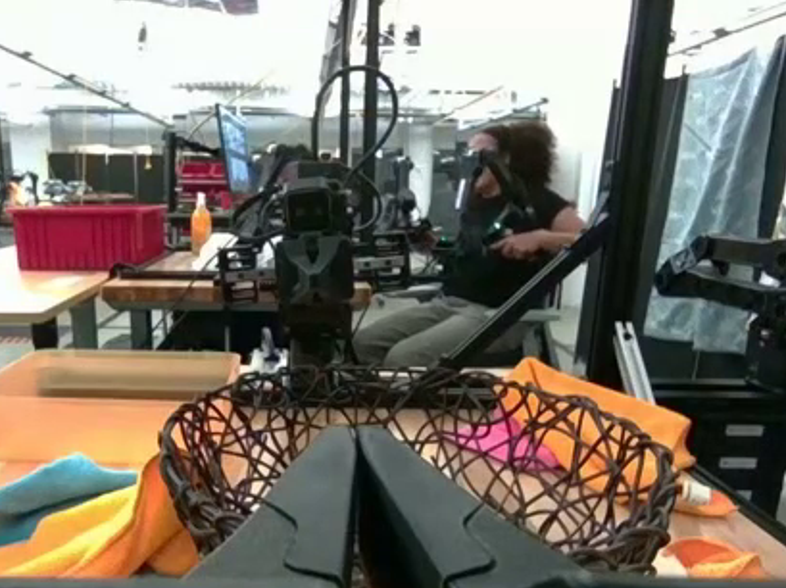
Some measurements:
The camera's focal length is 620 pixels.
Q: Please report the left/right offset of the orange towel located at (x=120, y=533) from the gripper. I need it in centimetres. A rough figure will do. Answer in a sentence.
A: Relative to the jaws, the side-to-side position of the orange towel located at (x=120, y=533) is 13 cm to the left.
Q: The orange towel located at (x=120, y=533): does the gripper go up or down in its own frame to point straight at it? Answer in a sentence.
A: In the tool frame, the vertical direction toward the orange towel located at (x=120, y=533) is down.
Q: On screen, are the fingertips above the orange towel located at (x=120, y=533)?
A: Yes.
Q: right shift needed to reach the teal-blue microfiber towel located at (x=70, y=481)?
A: No.
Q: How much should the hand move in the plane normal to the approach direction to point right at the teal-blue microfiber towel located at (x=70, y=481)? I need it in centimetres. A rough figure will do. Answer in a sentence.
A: Aligning the claw with the teal-blue microfiber towel located at (x=70, y=481) in the gripper's frame takes 18 cm to the left and 19 cm down.
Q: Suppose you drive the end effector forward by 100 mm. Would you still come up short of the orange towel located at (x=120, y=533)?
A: Yes.
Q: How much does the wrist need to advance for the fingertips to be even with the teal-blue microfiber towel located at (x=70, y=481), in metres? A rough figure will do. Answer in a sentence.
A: To be level with the teal-blue microfiber towel located at (x=70, y=481), the gripper must still advance 0.29 m.
